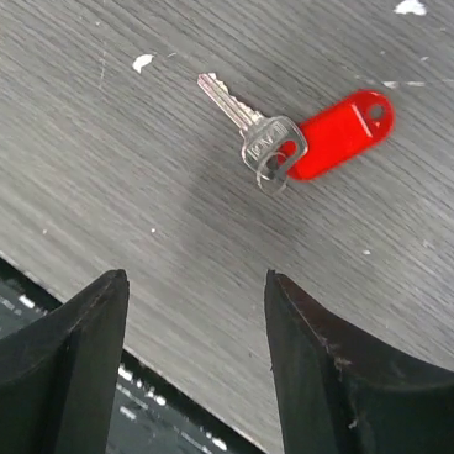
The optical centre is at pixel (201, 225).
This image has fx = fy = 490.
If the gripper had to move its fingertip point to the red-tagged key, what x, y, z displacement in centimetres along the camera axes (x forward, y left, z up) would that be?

3.9, -6.1, 5.6

